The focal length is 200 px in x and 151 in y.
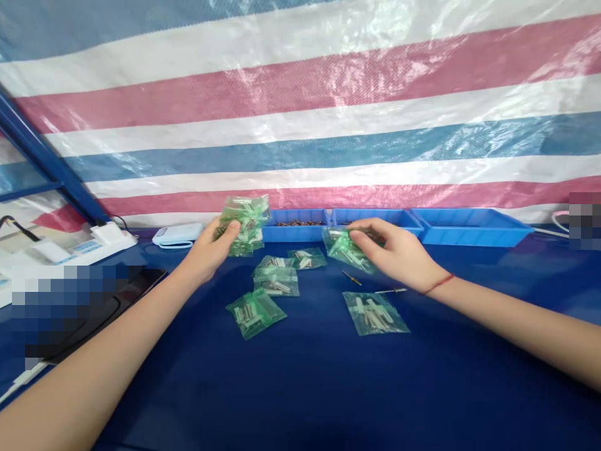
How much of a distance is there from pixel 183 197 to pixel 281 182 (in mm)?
259

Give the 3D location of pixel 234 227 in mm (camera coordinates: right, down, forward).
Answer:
(-97, 4, 279)

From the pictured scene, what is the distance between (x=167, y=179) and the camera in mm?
448

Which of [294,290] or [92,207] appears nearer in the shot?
[294,290]

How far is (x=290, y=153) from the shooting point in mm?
390

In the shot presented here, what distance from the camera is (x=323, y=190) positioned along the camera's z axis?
457 mm

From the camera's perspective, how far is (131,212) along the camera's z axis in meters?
0.485

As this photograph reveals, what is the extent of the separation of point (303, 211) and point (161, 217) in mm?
377

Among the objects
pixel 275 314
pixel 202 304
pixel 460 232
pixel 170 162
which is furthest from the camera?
pixel 170 162

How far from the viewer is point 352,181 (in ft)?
1.459

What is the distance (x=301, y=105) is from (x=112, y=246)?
497mm

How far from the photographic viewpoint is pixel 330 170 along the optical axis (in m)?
0.424

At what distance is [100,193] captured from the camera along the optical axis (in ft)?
1.403

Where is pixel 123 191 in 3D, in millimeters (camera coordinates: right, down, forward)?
(-436, -110, 438)

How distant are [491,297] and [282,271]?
0.230 m

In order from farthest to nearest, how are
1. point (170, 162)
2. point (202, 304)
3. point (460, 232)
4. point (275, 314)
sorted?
point (170, 162) → point (460, 232) → point (202, 304) → point (275, 314)

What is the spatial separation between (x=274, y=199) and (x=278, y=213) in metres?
0.054

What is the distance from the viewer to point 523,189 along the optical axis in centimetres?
42.2

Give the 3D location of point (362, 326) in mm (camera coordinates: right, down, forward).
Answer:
(67, 150, 232)

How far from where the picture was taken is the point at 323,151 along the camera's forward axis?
1.258 ft

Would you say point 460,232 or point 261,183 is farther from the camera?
point 261,183

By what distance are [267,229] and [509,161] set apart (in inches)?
18.14

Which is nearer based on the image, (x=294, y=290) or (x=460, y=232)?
(x=294, y=290)
